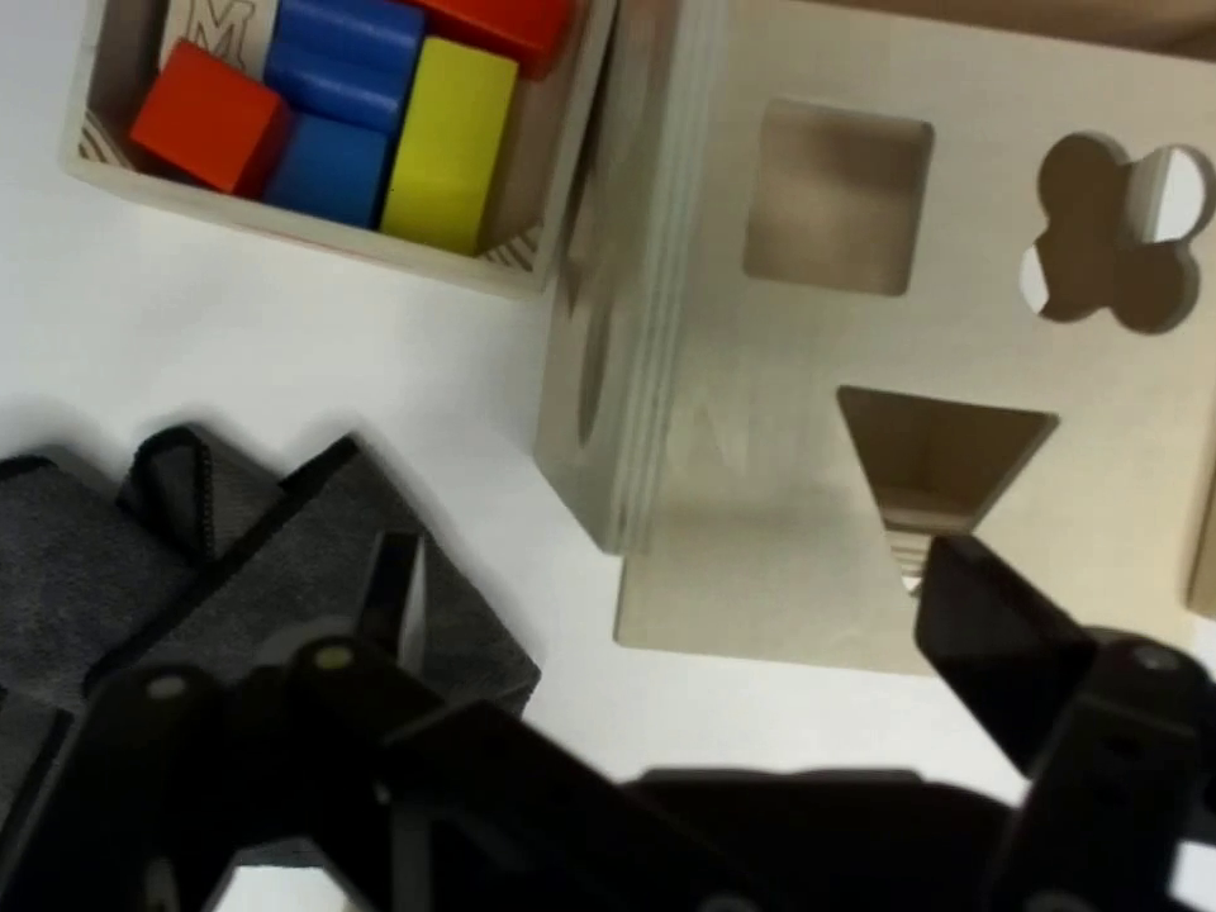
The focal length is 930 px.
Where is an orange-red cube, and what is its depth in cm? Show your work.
Position in the image: (207, 117)
Opposite edges: (185, 172), (243, 74)
Size in pixels = √((243 - 185)² + (172 - 74)²) = 114 px
Real size ≈ 3.0 cm
Depth = focal length × real size / size in pixels = 930 × 3.0 / 114 = 24.5 cm
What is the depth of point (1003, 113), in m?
0.185
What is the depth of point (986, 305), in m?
0.189
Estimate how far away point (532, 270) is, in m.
0.251
